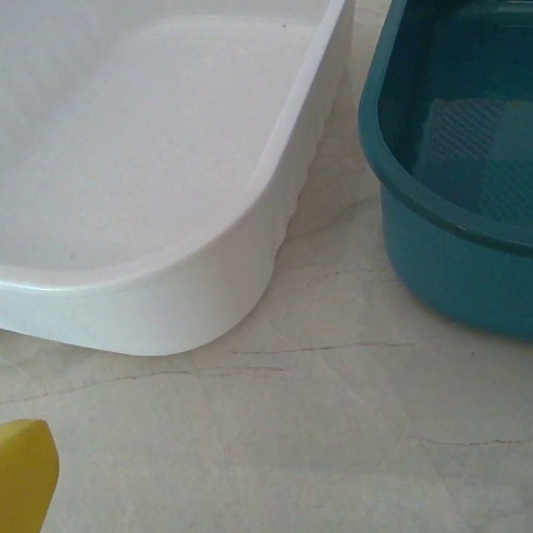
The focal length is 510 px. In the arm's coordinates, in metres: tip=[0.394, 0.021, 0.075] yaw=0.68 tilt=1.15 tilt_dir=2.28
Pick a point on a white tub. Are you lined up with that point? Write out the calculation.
White tub: pixel (108, 123)
Where the gripper would land if it went straight down: (322, 522)
Offset right in the image ≈ -0.104 m
Offset up in the image ≈ 0.183 m
Image right, in the arm's axes = (cos(yaw), sin(yaw)) = (cos(0.68), sin(0.68)) = (0.778, 0.629)
Image up, in the arm's axes = (-sin(yaw), cos(yaw)) = (-0.629, 0.778)
Move = offset right × image right + offset up × image up = -0.104 × (0.778, 0.629) + 0.183 × (-0.629, 0.778) = (-0.196, 0.077) m
New position = tip + move = (0.394, 0.021) + (-0.196, 0.077) = (0.198, 0.098) m
Distance to move = √((-0.196)² + 0.077²) = 0.211 m
Lined up (within 0.02 m)? 0.211 ≥ 0.02, so no
